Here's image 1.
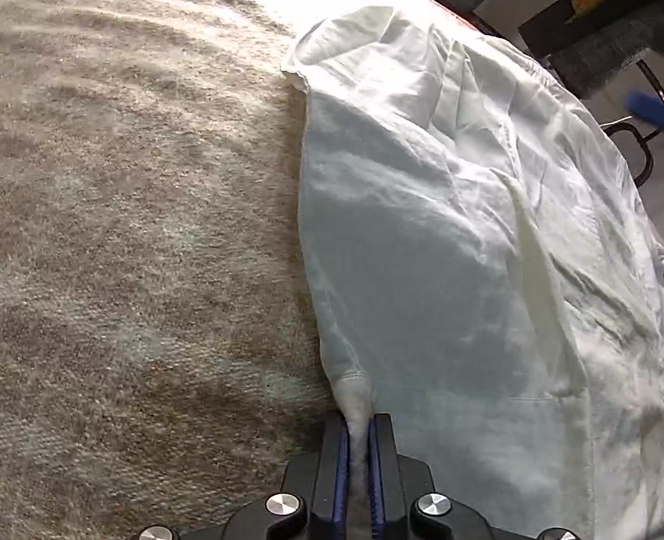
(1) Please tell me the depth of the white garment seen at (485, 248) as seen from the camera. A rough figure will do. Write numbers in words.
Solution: six inches
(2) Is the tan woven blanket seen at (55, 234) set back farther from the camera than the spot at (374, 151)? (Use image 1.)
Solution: nope
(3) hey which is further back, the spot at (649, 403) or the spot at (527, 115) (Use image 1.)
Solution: the spot at (527, 115)
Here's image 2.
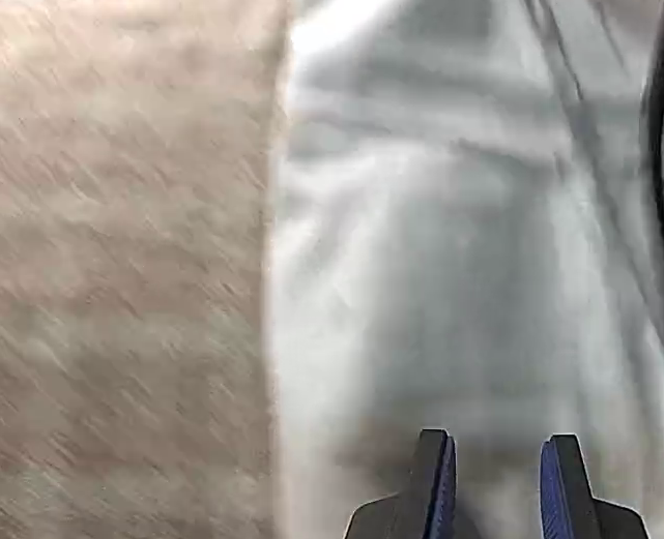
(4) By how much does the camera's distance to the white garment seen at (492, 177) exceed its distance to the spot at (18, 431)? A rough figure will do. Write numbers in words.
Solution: one inch
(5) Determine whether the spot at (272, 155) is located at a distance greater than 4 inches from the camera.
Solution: yep
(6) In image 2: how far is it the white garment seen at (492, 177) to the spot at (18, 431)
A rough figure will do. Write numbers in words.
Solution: five inches
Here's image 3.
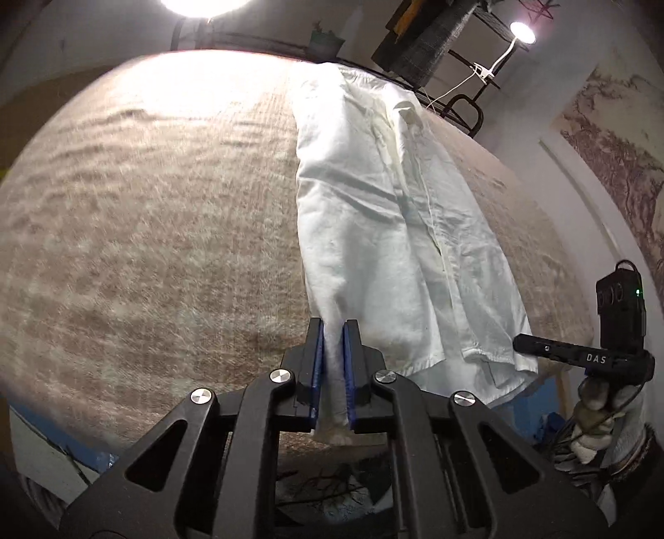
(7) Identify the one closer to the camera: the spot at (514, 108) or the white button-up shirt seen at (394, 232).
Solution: the white button-up shirt seen at (394, 232)
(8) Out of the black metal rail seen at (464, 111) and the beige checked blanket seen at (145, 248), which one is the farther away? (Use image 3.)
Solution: the black metal rail
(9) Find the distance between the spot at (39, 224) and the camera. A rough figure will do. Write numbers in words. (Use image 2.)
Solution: seven inches
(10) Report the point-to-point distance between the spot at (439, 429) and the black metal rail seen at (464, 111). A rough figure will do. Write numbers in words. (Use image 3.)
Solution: sixty-three inches
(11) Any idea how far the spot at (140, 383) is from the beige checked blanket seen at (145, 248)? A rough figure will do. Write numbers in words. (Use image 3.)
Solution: three inches
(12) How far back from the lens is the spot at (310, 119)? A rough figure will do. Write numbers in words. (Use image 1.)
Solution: six inches
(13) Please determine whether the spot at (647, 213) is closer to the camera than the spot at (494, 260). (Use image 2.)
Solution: nope
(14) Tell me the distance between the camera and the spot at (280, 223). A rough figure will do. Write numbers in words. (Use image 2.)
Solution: six inches
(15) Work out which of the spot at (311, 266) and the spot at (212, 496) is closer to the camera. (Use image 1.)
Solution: the spot at (212, 496)
